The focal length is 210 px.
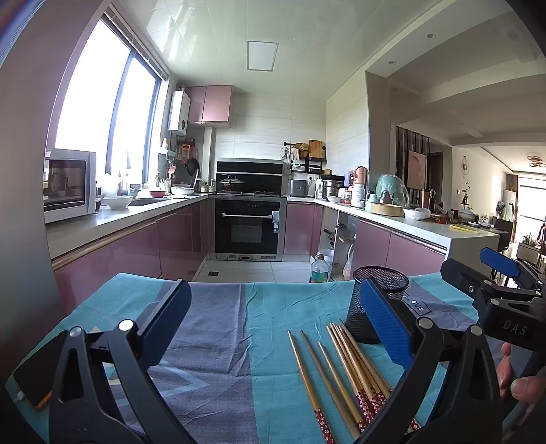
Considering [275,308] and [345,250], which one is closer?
[275,308]

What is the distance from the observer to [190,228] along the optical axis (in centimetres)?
168.1

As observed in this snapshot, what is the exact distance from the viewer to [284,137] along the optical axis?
9.155 ft

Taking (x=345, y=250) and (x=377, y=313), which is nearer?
(x=377, y=313)

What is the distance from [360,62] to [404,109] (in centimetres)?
131.3

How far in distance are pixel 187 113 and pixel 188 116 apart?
0.09m

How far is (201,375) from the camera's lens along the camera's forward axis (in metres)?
0.18

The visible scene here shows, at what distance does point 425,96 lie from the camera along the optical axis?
181.9 cm

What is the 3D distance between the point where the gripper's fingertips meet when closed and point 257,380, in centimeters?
15.1

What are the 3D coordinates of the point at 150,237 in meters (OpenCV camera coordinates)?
(-0.602, 0.078, 0.887)

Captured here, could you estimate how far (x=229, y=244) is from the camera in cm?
241.8

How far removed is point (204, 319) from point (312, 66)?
7.917ft

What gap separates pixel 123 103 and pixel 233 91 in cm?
165.8

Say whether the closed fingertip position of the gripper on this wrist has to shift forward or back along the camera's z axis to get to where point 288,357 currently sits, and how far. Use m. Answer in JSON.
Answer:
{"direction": "forward", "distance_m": 0.093}

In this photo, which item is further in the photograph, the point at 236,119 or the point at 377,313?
the point at 236,119

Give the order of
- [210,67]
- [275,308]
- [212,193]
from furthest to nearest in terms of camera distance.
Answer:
[212,193] > [210,67] > [275,308]

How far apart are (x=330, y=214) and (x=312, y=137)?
4.560 feet

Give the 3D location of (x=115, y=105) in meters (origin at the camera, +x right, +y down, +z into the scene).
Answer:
(-1.289, -0.940, 1.136)

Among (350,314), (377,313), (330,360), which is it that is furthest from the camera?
(350,314)

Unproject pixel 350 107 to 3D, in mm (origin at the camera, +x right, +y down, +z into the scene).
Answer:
(849, -1268, 1993)

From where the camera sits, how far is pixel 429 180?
316.2 cm

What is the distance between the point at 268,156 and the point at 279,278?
1.65 m

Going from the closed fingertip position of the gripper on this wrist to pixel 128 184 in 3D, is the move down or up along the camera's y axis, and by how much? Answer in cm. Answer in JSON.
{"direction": "up", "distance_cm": 31.2}

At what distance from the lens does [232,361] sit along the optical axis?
0.21m

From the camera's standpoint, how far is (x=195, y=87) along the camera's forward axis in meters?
2.27

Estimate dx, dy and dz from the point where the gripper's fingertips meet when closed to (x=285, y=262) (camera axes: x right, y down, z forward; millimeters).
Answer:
(132, 465, 2383)

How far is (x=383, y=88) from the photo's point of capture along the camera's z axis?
5.348 feet
